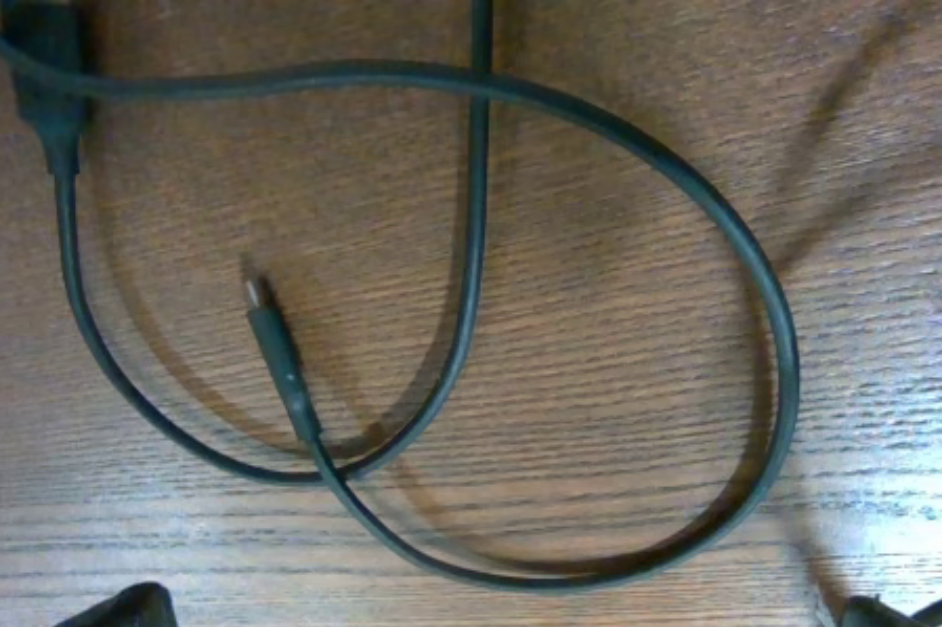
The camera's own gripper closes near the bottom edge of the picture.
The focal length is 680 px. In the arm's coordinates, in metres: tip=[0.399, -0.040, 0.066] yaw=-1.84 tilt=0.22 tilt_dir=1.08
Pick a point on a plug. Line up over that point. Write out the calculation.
Plug: pixel (61, 126)
Spot straight below the gripper: (579, 410)
Error right in the image ≈ -0.123 m
Error up in the image ≈ 0.063 m
Image right, in the arm's axes = (cos(yaw), sin(yaw)) = (cos(-1.84), sin(-1.84)) = (-0.266, -0.964)
Image up, in the arm's axes = (-sin(yaw), cos(yaw)) = (0.964, -0.266)
Move = error right * image right + error up * image up = -0.123 * (-0.266, -0.964) + 0.063 * (0.964, -0.266) = (0.093, 0.102) m
Target = tip + move = (0.399, -0.040) + (0.093, 0.102) = (0.492, 0.062) m
Length of the move = sqrt(0.093^2 + 0.102^2) = 0.138 m
Lined up already (within 0.02 m)? 0.138 >= 0.02, so no
